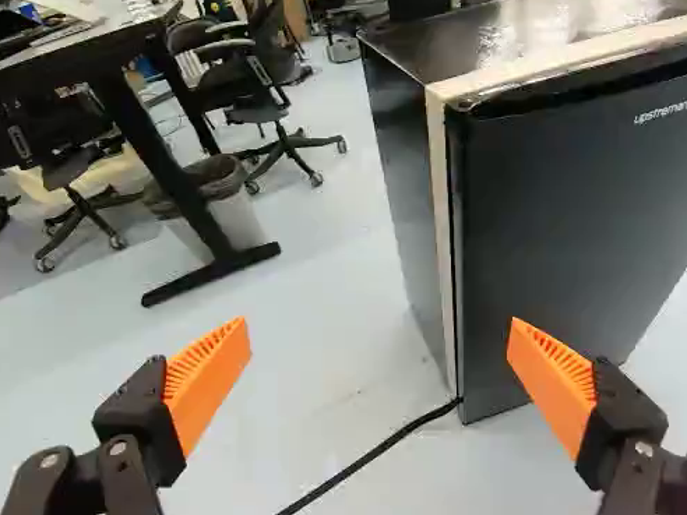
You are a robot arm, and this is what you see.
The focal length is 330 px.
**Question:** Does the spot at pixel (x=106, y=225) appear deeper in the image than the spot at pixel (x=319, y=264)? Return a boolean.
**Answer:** True

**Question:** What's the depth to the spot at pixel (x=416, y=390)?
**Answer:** Around 33.1 inches.

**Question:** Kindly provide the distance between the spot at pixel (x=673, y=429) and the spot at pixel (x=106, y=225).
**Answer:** Around 87.6 inches.

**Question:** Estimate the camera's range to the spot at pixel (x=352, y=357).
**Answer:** Around 36.9 inches.

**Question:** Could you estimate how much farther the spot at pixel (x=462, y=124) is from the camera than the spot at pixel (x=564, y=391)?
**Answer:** Around 7.1 inches.

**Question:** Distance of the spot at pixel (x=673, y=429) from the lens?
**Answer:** Around 24.9 inches.

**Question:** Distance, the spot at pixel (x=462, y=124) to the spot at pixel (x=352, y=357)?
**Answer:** Around 29.9 inches.

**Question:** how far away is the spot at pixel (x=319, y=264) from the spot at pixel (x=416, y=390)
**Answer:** Around 23.7 inches.

